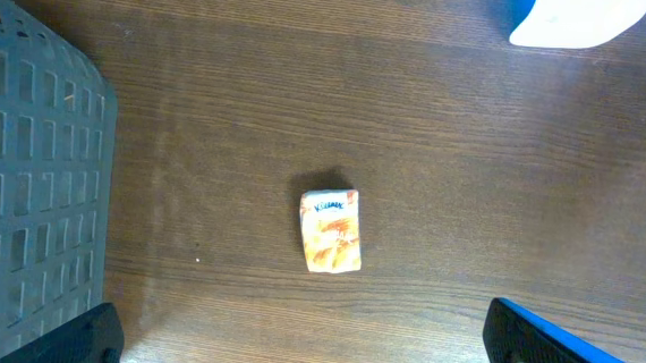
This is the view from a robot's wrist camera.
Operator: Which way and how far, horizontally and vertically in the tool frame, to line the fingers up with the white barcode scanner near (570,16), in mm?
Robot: Move the gripper 221 millimetres right and 70 millimetres up.
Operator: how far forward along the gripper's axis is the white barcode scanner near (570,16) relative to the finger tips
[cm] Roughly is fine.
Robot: I'd say 27 centimetres.
